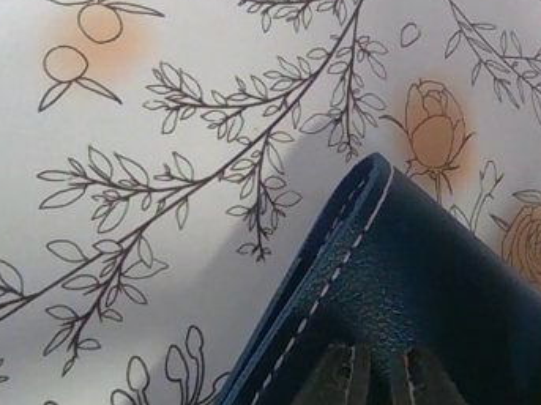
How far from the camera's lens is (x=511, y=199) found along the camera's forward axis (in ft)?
0.468

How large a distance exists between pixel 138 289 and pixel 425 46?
7.7 centimetres

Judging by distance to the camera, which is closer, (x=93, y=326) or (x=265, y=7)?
(x=93, y=326)

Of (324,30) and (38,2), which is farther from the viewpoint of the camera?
(324,30)

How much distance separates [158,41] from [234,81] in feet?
0.046

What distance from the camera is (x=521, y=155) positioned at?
0.480 feet

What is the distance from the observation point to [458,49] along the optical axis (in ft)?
0.472

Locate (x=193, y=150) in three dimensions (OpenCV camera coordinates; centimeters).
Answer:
(-1.2, -0.9, 11.3)

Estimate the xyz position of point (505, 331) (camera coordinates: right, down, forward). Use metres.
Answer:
(0.040, 0.022, 0.114)

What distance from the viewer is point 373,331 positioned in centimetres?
10.6

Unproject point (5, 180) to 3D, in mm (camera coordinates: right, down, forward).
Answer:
(-36, -3, 100)

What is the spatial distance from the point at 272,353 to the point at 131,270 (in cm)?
2.4

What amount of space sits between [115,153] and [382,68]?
56mm

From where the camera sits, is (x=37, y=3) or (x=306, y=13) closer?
(x=37, y=3)

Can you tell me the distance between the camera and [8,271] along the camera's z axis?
0.098 meters

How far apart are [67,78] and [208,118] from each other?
0.074 ft

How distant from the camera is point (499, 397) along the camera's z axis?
0.111 meters

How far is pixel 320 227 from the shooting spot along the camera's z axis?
12.0 centimetres

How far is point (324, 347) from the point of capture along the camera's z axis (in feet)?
0.336

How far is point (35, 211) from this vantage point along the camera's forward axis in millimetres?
101

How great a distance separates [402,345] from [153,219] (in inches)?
1.70
